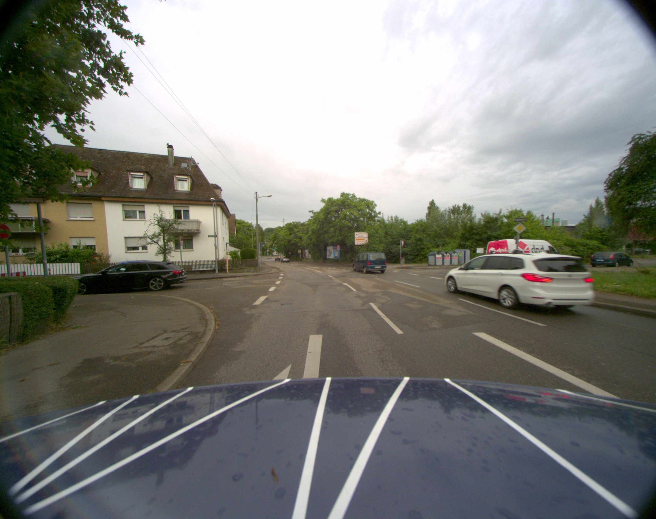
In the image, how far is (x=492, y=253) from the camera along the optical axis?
1826cm

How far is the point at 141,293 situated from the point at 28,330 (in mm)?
8499

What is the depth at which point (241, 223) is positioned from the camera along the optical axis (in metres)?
74.2

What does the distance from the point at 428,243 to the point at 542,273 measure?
31.4 metres

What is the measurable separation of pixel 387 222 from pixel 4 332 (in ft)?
166

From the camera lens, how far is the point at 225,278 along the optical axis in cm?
1755

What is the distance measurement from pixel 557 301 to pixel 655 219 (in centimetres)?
929

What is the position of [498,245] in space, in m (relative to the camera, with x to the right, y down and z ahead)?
(13.09, -1.26, 17.79)

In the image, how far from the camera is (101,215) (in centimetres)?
1977

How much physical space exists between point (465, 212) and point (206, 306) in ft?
130

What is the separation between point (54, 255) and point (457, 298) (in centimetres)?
2593

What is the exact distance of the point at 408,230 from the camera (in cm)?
4118

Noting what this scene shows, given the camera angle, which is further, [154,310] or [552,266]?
[154,310]

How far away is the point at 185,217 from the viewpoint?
72.6ft

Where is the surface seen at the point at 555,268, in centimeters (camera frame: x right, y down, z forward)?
(529, 15, 539)

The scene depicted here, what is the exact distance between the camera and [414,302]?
8200 millimetres

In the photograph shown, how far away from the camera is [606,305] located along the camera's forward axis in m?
4.97

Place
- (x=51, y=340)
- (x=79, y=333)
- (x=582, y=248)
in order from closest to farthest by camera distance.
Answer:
(x=51, y=340) → (x=79, y=333) → (x=582, y=248)

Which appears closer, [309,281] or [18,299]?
[18,299]

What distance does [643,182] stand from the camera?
10.1 metres

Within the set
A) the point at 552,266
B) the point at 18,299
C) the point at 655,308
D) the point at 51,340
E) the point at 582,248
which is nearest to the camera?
the point at 18,299

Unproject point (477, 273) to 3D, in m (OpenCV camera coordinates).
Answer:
(4.96, 0.38, 7.69)

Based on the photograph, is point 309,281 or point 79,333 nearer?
point 79,333
